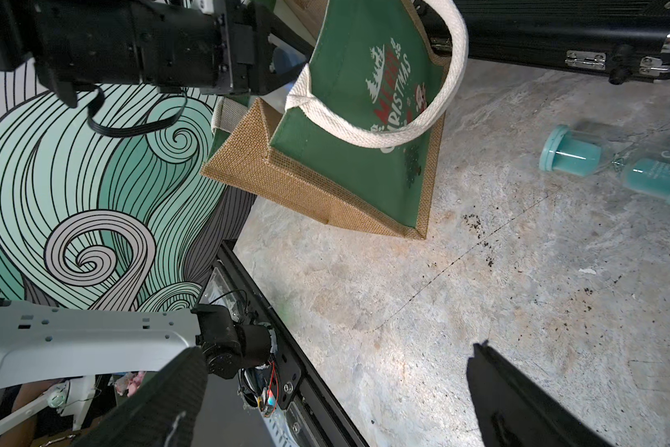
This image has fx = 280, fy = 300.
how to center the jaws on the canvas bag at (x=375, y=70)? left or right, up or down, how much
Use a full sentence.
=> For the TCP to aim directly at the canvas bag at (x=375, y=70), the required in-plane correction is 4 cm right and 8 cm up.
Does reaching the black case at (x=621, y=21) mean moving the hand left or right? Use a full sentence.
=> To grasp the black case at (x=621, y=21), the jaws have to slide right.
What depth does the camera see the black case at (x=621, y=21) at? Use a full sentence.
=> Along the camera's viewing axis, the black case at (x=621, y=21) is 23 cm out.
What forward distance along the approach axis separates the fingertips from the canvas bag at (x=375, y=70)? Use a full sentence.
=> Ignoring sideways offset, the canvas bag at (x=375, y=70) is ahead of the fingertips along the tool axis by 23 cm.
